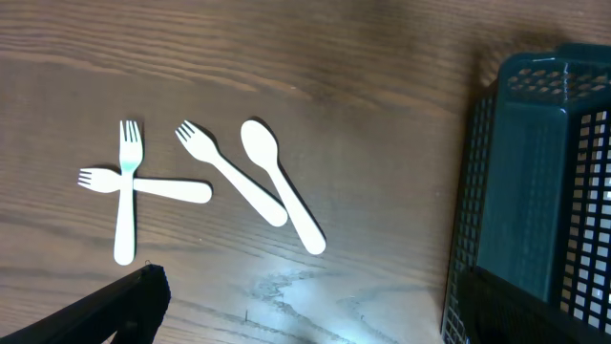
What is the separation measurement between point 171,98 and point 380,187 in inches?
10.09

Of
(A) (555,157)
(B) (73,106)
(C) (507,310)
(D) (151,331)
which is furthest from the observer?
(B) (73,106)

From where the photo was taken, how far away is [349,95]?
1.118 feet

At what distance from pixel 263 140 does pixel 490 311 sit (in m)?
0.288

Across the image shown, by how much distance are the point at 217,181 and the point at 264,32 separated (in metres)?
0.177

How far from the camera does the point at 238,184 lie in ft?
1.122

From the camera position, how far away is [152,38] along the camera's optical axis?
0.358 meters

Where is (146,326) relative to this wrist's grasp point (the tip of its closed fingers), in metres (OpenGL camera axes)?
(-0.045, -0.010, 0.009)

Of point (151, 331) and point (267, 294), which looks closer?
point (151, 331)

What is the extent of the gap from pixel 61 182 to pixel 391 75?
0.398 m

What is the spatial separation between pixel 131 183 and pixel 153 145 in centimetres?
4.9

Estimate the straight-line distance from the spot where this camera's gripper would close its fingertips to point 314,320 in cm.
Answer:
27.3

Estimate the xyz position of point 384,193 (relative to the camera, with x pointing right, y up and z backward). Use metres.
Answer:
(0.083, -0.022, -0.335)

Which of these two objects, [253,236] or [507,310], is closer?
[507,310]

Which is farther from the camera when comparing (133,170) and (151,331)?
(133,170)

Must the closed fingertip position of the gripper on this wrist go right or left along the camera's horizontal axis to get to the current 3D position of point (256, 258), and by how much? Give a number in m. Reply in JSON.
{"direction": "left", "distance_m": 0.056}

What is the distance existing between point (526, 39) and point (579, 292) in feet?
0.852

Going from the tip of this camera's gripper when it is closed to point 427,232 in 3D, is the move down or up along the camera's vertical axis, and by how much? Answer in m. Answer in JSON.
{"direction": "down", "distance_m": 0.031}

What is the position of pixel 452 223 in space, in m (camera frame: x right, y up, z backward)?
(0.155, -0.054, -0.330)

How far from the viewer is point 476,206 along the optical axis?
0.902 ft

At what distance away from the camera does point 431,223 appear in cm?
33.1

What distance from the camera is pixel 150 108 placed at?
35.5 cm

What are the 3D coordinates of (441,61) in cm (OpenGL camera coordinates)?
(14.5, 12.1, -33.5)

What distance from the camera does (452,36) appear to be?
0.335m

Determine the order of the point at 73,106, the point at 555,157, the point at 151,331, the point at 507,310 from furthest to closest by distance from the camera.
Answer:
the point at 73,106 > the point at 555,157 > the point at 151,331 > the point at 507,310

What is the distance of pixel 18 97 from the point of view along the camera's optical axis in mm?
365

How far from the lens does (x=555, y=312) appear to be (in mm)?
62
